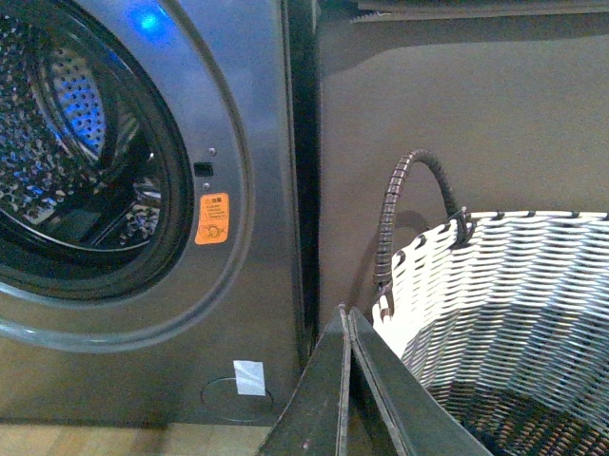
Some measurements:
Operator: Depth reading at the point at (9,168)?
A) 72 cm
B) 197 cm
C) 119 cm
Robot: A)
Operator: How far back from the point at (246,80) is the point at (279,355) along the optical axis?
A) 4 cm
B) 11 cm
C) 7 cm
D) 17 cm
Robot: D)
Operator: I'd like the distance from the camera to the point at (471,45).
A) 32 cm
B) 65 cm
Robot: A)
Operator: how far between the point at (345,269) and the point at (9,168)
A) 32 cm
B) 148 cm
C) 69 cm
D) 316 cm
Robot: C)
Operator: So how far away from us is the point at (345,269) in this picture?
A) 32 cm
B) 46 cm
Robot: B)
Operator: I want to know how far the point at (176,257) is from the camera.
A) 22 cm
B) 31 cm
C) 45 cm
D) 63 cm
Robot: C)
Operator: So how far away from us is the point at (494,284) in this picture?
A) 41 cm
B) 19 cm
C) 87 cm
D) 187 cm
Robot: A)
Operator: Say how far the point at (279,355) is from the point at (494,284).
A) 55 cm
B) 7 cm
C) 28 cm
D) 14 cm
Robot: C)
